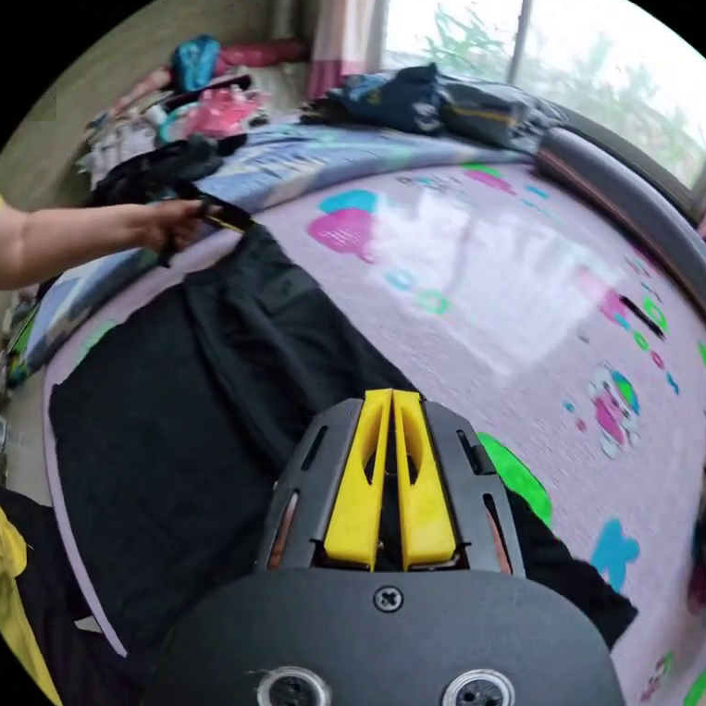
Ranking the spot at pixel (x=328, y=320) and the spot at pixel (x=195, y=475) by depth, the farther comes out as the spot at pixel (x=328, y=320).
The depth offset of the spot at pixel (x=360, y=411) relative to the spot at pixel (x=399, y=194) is -392 mm.
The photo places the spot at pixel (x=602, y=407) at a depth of 226 mm.
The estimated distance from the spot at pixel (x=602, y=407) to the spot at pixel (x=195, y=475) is 471 mm.
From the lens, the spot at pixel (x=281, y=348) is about 263 mm away.
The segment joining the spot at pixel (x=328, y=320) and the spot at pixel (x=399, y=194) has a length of 379 mm.
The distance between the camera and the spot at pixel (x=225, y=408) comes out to 240 mm.
